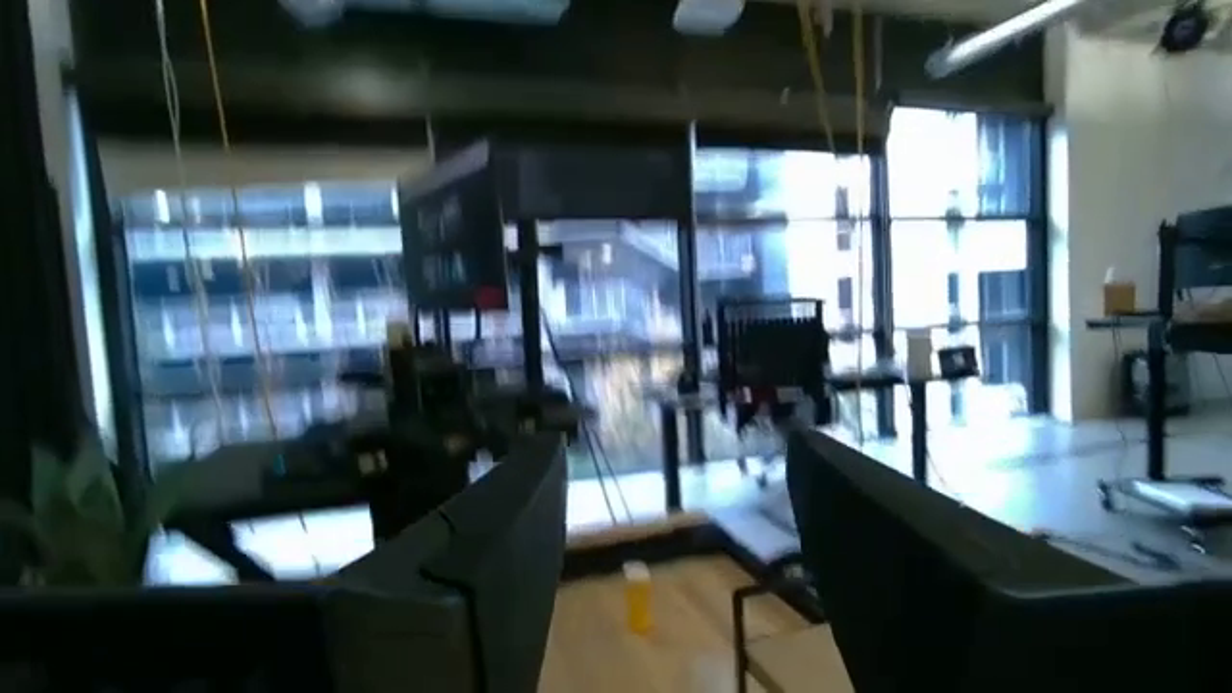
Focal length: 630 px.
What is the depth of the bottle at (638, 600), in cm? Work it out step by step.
Physical size ≈ 7.2 cm
Edges: (636, 562), (641, 633)
Size in the image = sqrt((641 - 636)^2 + (633 - 562)^2) = 71 px
Distance = focal length * physical size / size in the image = 630 * 7.2 / 71 = 63.9 cm
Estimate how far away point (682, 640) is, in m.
0.621
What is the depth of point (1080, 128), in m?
3.694
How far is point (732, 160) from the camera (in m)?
3.506
